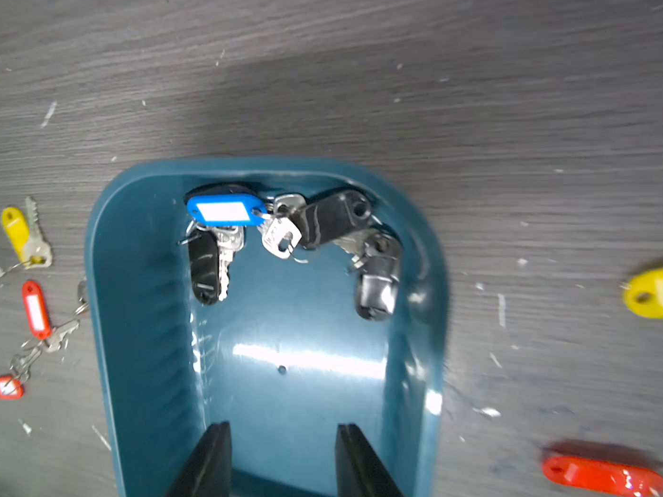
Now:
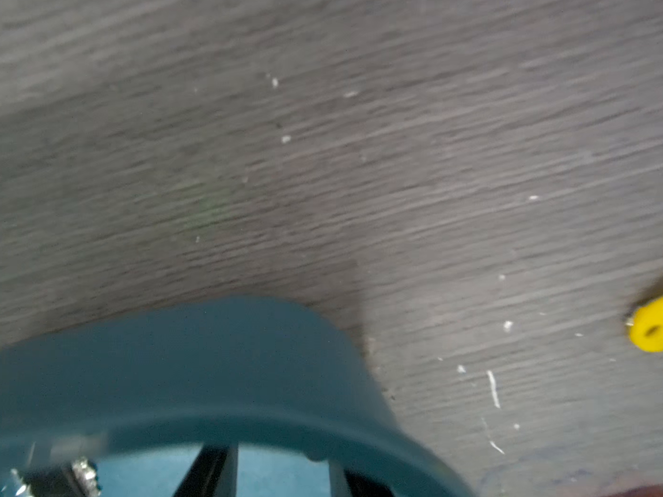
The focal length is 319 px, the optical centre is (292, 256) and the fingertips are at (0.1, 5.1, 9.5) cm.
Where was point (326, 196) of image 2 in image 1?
[413, 140]
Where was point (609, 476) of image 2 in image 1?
[590, 422]
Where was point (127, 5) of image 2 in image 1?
[331, 14]
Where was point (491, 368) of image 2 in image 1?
[502, 292]
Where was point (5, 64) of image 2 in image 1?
[262, 36]
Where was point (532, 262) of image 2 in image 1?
[550, 218]
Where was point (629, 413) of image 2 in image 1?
[617, 369]
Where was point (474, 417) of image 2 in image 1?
[482, 328]
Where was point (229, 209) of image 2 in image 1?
[352, 136]
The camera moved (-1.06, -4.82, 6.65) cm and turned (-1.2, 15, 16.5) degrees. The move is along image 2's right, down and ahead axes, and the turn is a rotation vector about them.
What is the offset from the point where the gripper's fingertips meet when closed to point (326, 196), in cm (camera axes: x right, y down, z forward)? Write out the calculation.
Same point in image 1: (413, 140)
Lens distortion: small, but non-square pixels can throw off triangulation
Depth by eye: about 9.7 cm
Right of the camera = (x - centre x) * depth / focal length = (326 - 292) * 9.7 / 319 = 1.0 cm
Down from the camera = (y - centre y) * depth / focal length = (196 - 256) * 9.7 / 319 = -1.8 cm
Offset = (right, down, depth) - fingertips = (1.0, -1.8, 9.7) - (0.1, 5.1, 9.5) = (0.9, -6.9, 0.2) cm
Between the fingers? no
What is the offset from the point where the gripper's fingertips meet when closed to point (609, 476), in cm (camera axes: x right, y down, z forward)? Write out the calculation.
Same point in image 1: (590, 422)
Lens distortion: small
Corrected for the turn = (590, 422) rotated by (1.2, -15, -16.5) degrees = (486, 321)
Parallax in y = 321 - 476 = -155 px
Pixels from centre = 321 - 256 = 65 px
Depth = (focal length * move down - pixels from centre * move ahead) / parallax = (319 * (-4.82) - 65 * 6.65) / (-155) = (-1537.58 - 432.25) / (-155) = -1969.83 / (-155) = 12.7 cm
Right of the camera: about 12.7 cm
Down from the camera: about 8.2 cm
Offset = (right, down, depth) - fingertips = (12.7, 8.2, 12.7) - (0.1, 5.1, 9.5) = (12.6, 3.1, 3.2) cm
Between the fingers? no
